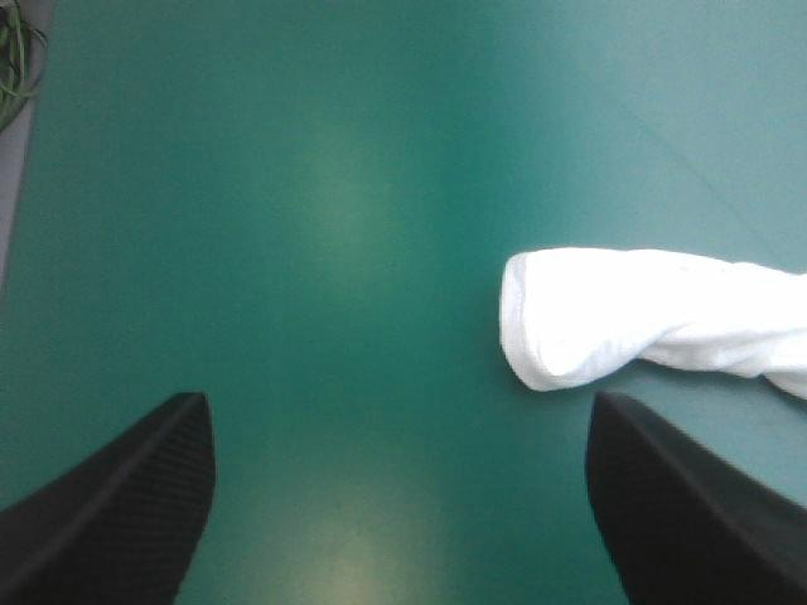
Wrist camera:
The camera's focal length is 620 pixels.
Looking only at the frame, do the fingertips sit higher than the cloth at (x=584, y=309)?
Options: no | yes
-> no
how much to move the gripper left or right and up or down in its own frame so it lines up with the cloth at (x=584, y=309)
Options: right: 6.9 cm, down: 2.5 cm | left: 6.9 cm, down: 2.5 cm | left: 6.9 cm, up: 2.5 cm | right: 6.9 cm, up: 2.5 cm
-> right: 6.9 cm, down: 2.5 cm
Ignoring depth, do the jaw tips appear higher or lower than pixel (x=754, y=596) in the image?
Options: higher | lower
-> higher
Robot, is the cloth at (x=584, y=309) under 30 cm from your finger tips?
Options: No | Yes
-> Yes
